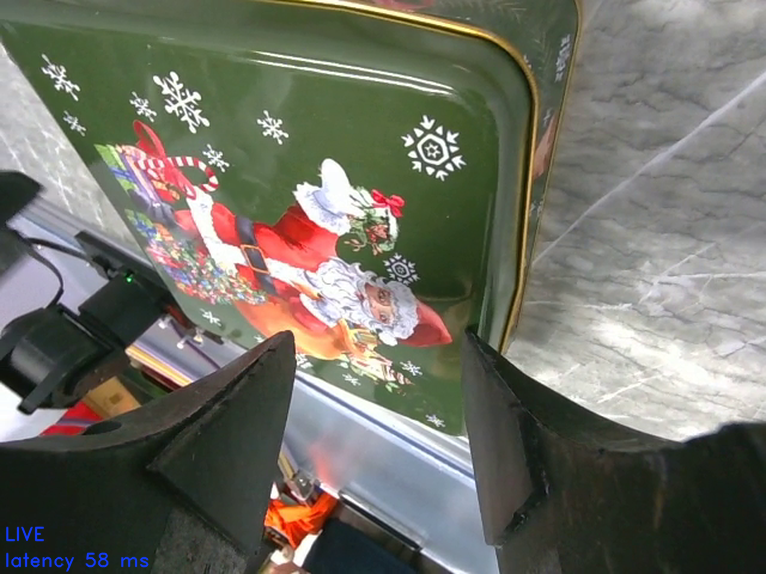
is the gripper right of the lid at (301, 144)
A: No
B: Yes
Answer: B
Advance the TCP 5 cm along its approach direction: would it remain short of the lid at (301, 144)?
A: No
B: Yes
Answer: A
